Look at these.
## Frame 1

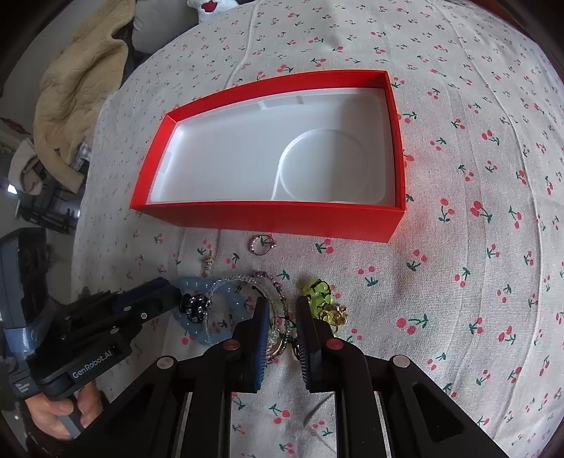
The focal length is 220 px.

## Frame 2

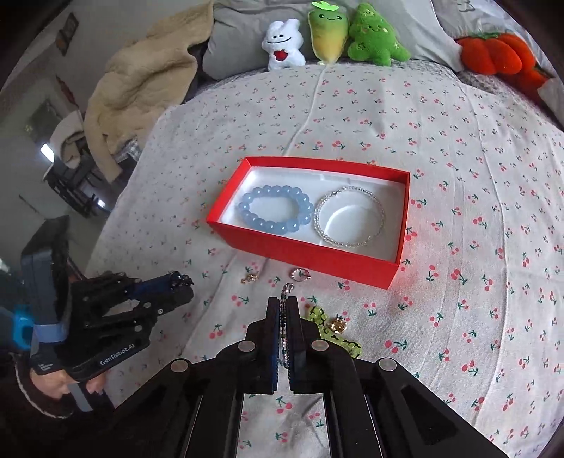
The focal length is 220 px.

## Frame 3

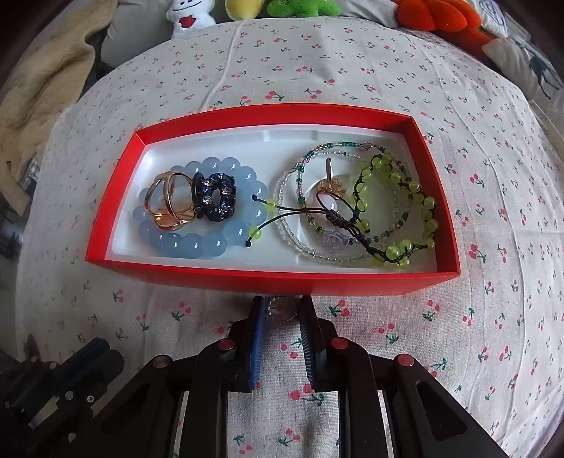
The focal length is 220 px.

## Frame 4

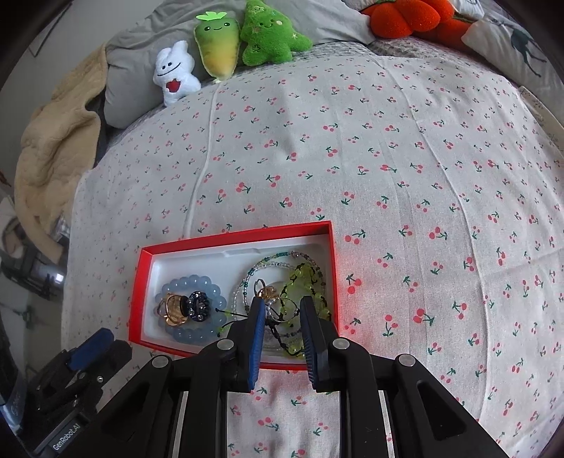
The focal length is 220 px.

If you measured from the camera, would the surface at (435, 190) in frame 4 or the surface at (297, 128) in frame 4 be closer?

the surface at (435, 190) in frame 4

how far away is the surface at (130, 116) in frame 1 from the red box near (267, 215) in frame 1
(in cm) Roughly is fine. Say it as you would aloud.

forty-six centimetres

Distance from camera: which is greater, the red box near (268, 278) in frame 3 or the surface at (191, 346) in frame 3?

the surface at (191, 346) in frame 3

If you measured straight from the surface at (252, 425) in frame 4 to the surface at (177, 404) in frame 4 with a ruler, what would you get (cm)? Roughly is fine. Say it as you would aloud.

thirteen centimetres

